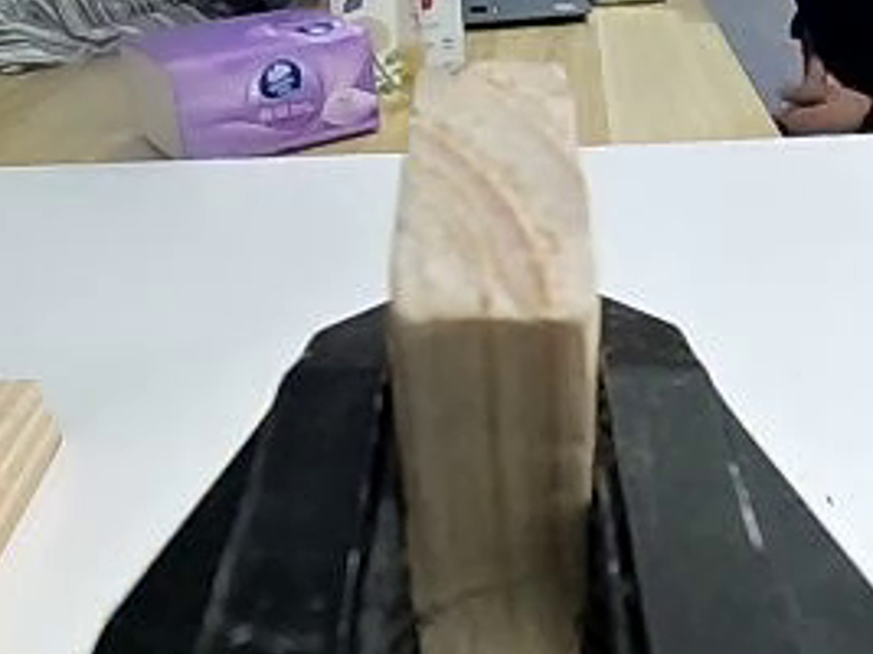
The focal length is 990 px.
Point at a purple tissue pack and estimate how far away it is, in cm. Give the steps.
Position in the image: (276, 80)
Opposite edges: (135, 102), (375, 70)
Span in the image = sqrt((375 - 135)^2 + (102 - 70)^2) = 242 px
Physical span ≈ 14.2 cm
Depth = focal length * physical span / span in the image = 990 * 14.2 / 242 = 58.1 cm
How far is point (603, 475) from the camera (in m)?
0.068
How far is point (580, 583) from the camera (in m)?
0.073
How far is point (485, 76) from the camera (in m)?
0.093
